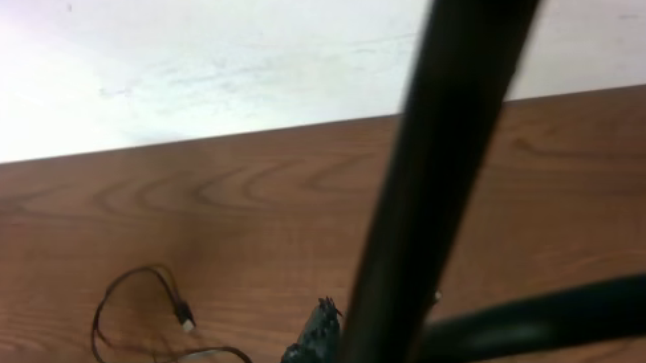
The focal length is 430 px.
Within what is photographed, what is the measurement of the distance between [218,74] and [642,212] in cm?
57.0

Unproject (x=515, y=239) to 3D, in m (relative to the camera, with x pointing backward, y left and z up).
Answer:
(-0.523, -0.240, -0.072)

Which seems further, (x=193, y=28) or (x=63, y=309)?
(x=63, y=309)

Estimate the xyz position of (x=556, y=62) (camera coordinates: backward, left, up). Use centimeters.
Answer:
(-54.3, -30.3, 15.4)

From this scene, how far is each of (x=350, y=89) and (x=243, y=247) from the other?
282 millimetres

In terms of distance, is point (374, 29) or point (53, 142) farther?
point (53, 142)

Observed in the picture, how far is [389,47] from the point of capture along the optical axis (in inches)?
21.29

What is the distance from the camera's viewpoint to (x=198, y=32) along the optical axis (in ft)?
1.78

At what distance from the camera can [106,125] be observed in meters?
0.76

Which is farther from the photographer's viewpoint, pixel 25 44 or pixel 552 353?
pixel 25 44

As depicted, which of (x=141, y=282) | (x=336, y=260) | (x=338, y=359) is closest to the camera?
(x=338, y=359)

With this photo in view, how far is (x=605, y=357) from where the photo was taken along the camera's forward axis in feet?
1.44

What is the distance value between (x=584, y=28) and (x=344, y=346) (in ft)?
1.83

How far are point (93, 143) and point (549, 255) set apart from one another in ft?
2.56

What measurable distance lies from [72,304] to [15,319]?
0.385 feet

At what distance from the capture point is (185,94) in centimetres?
66.0

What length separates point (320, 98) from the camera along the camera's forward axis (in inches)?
25.40

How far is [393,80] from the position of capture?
59.7 centimetres

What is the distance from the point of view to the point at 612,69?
546 millimetres

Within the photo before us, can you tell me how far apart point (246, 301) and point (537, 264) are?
0.39 metres

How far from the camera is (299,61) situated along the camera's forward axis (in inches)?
22.63

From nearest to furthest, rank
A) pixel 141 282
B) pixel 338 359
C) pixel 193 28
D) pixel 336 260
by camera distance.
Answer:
pixel 338 359
pixel 193 28
pixel 336 260
pixel 141 282

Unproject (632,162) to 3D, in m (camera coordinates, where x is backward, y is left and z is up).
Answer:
(-0.514, -0.385, 0.024)
